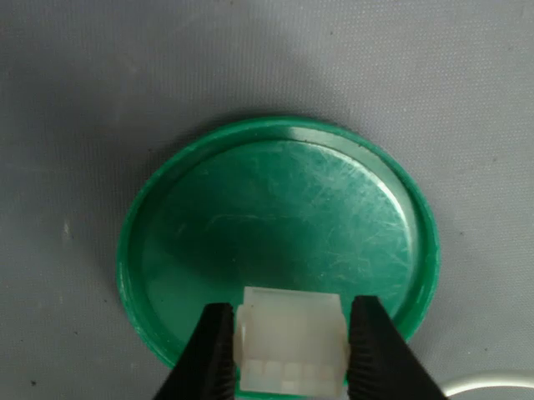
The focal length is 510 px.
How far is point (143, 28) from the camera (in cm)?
12.0
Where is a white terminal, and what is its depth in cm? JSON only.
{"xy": [292, 339], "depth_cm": 11.5}
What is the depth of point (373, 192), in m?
0.134
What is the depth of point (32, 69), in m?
0.123
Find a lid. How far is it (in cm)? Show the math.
Position in the image: (275, 216)
Edge pixels: (117, 253), (433, 218)
Size in the image = sqrt((433 - 117)^2 + (253 - 218)^2) = 318 px
Actual size ≈ 8.6 cm
Depth = focal length * actual size / size in the image = 510 * 8.6 / 318 = 13.8 cm
